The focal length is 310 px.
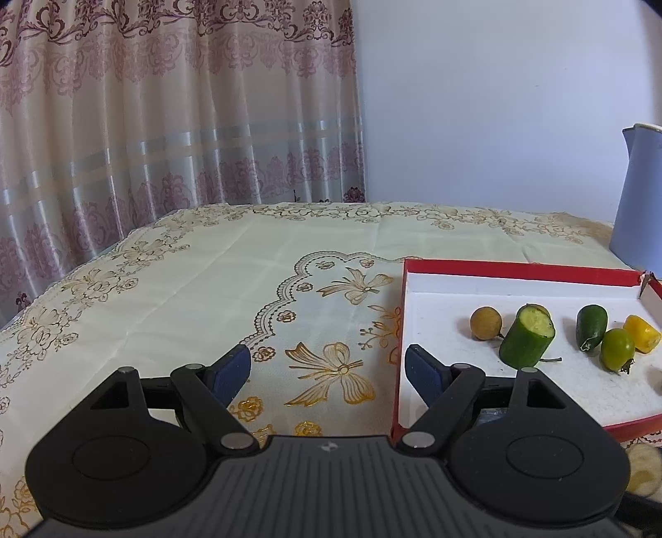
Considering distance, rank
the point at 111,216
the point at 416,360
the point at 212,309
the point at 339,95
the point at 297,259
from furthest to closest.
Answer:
the point at 339,95 → the point at 111,216 → the point at 297,259 → the point at 212,309 → the point at 416,360

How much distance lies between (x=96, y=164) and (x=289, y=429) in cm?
71.8

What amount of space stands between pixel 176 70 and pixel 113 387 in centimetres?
83.8

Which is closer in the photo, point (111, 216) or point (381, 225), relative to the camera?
point (381, 225)

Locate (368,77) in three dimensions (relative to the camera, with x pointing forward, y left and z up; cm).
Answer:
(106.4, -16.1, 80.1)

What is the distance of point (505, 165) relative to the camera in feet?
3.14

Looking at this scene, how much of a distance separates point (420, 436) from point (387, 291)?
246 millimetres

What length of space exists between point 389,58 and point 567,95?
693 millimetres

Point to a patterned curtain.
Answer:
(166, 124)

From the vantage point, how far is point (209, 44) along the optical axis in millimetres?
690

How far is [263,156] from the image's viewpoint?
89.7 cm

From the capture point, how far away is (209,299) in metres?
0.31

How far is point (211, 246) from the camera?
0.44 meters

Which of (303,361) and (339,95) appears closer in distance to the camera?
(303,361)

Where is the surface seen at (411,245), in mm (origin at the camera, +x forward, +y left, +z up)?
(394, -107, 38)

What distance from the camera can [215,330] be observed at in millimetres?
262

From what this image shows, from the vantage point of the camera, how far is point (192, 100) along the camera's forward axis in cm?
68.9

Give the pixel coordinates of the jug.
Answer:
[639, 207]

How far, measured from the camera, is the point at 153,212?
74.1 centimetres

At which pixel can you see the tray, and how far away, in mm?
(517, 271), 264 mm
